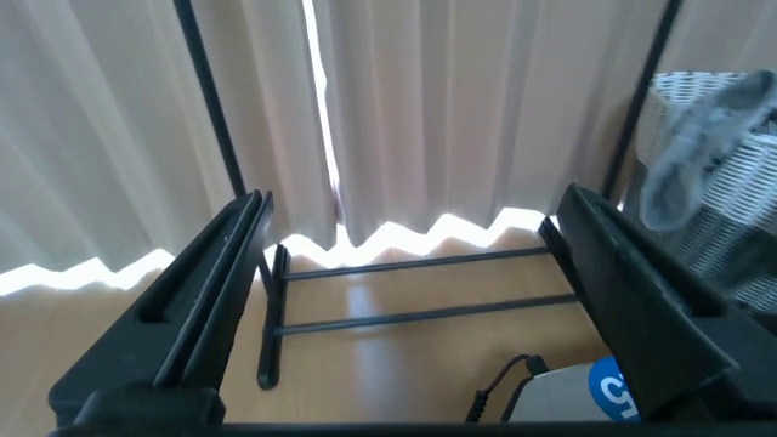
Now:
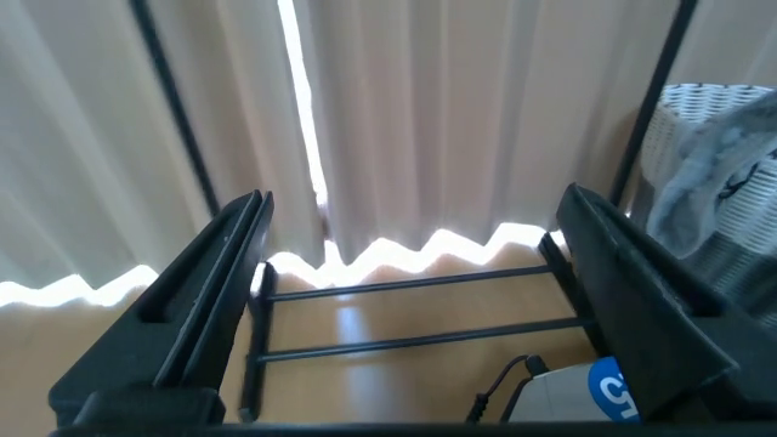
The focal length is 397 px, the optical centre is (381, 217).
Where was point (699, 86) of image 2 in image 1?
[690, 74]
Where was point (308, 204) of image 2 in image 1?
[322, 190]
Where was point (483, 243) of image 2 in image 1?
[486, 227]
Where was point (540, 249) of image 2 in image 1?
[540, 232]
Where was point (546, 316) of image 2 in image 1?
[546, 292]
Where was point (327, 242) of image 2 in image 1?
[338, 225]
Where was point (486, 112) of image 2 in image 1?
[489, 98]
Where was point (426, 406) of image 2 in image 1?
[435, 374]
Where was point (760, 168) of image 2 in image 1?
[743, 143]
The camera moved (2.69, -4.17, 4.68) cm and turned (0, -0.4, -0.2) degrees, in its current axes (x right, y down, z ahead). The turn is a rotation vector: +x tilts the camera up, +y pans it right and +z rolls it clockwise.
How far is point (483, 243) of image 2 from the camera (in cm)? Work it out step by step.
Match in image 1: (486, 227)
Lens distortion: small
Corrected for the turn = (486, 227) rotated by (0, 0.4, 0.2) degrees = (489, 227)
Shift in y = 227 − 243 = -16 px
Pixels from centre = 227 − 217 = 10 px
Depth = (focal length × move down − pixels from centre × move ahead) ÷ shift = (397 × (-4.17) − 10 × 4.68) ÷ (-16) = (-1655.49 − 46.8) ÷ (-16) = -1702.29 ÷ (-16) = 106.4 cm
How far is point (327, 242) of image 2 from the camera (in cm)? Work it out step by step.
Match in image 1: (338, 225)
Lens distortion: small
Corrected for the turn = (338, 225) rotated by (0, 0.4, 0.2) degrees = (341, 225)
Shift in y = 225 − 242 = -17 px
Pixels from centre = 225 − 217 = 8 px
Depth = (focal length × move down − pixels from centre × move ahead) ÷ shift = (397 × (-4.17) − 8 × 4.68) ÷ (-17) = (-1655.49 − 37.44) ÷ (-17) = -1692.93 ÷ (-17) = 99.6 cm
